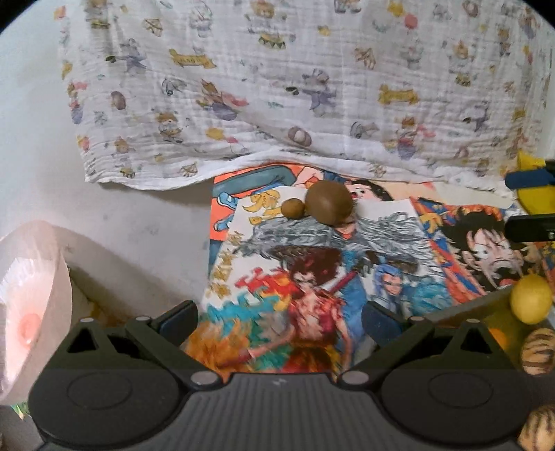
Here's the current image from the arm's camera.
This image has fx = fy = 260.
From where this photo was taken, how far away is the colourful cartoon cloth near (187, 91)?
32.8 cm
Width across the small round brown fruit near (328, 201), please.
6.0 cm
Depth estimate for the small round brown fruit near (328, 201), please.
29.8 cm
